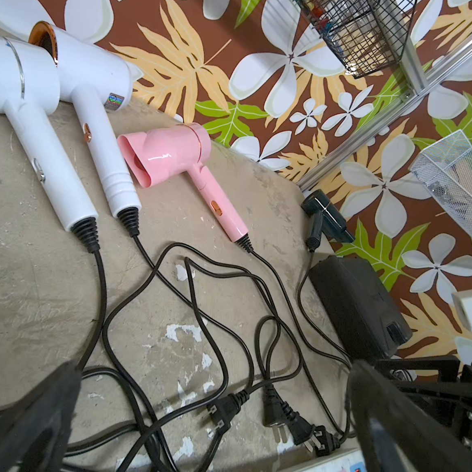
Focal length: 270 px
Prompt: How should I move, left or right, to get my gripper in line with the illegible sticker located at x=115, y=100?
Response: I'd say left.

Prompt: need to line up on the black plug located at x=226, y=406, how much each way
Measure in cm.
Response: Needs 0.9 cm to the right and 17.9 cm down to point at the black plug located at x=226, y=406.

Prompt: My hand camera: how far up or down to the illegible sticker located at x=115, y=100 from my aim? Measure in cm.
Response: A correction of 5.8 cm up.

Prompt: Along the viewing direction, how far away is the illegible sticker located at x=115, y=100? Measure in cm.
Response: It's roughly 38.1 cm from the lens.

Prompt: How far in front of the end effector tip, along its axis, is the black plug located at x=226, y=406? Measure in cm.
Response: Estimated 9.9 cm.

